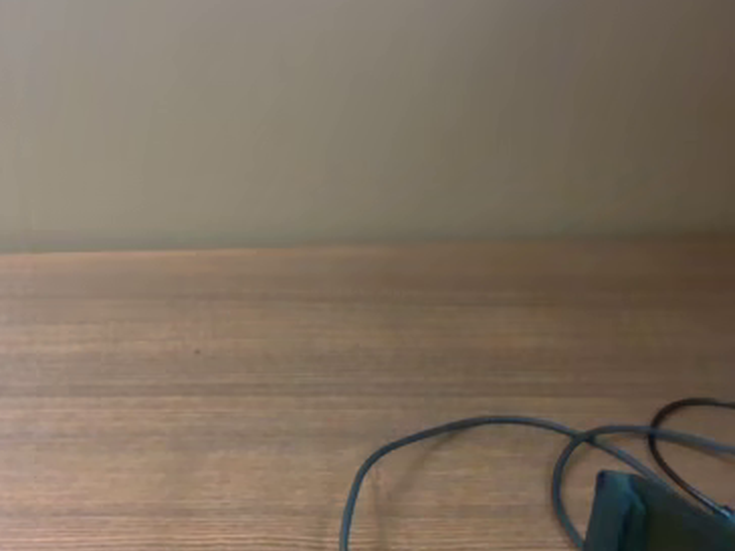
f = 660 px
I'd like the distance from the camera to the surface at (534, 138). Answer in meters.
0.642m
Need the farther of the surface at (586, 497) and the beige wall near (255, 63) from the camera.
The beige wall near (255, 63)
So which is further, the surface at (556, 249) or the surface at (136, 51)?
The surface at (556, 249)
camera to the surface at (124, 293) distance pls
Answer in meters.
0.534m
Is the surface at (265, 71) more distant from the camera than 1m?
No
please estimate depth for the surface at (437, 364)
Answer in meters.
0.465m
